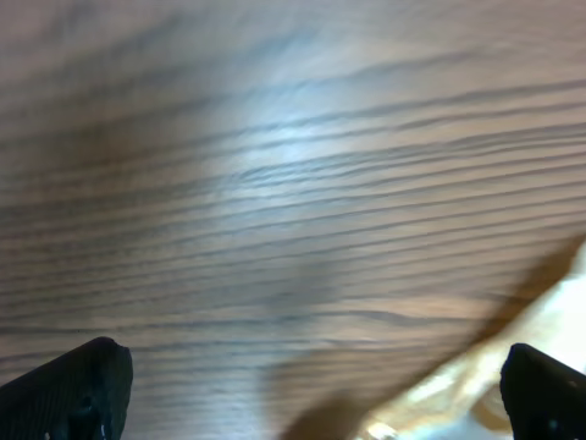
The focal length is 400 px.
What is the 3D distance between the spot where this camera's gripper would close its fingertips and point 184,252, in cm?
8.5

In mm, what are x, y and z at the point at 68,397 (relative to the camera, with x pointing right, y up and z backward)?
(-44, -35, -79)

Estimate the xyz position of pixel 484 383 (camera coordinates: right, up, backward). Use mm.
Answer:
(93, -80, -188)

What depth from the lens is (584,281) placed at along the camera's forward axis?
0.18 metres

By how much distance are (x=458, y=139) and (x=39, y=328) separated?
0.632ft

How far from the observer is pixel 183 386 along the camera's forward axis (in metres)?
0.17

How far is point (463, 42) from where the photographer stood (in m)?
0.17

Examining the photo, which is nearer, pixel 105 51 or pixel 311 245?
pixel 105 51

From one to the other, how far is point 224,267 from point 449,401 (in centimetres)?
12.6

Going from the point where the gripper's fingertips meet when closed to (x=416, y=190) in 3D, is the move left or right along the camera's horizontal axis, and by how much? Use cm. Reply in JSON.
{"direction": "right", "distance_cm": 5.4}

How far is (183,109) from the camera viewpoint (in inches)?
6.04

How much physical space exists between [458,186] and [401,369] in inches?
3.72

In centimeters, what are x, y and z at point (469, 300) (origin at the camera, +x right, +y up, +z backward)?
(9.0, -4.1, -19.7)

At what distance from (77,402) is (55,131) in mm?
103

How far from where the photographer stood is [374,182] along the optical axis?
17.5 centimetres

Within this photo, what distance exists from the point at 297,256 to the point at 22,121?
0.372 ft

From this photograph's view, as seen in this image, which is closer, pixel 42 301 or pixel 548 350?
pixel 42 301

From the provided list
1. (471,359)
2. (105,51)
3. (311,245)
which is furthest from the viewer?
(471,359)

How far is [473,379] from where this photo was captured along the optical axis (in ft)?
0.63

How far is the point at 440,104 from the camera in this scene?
0.575 ft

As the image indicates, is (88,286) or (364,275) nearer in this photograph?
(88,286)

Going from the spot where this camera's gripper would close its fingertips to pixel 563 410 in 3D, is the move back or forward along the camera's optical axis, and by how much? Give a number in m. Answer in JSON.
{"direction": "back", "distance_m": 0.024}

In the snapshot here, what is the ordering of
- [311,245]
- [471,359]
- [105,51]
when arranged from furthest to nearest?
[471,359] > [311,245] > [105,51]

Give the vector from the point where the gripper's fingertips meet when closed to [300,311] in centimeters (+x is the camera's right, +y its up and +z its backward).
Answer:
(0.0, -0.7, -8.3)

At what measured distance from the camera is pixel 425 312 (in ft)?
0.63

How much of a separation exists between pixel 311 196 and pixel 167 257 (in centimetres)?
6.4

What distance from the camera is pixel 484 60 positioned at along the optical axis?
6.93 inches
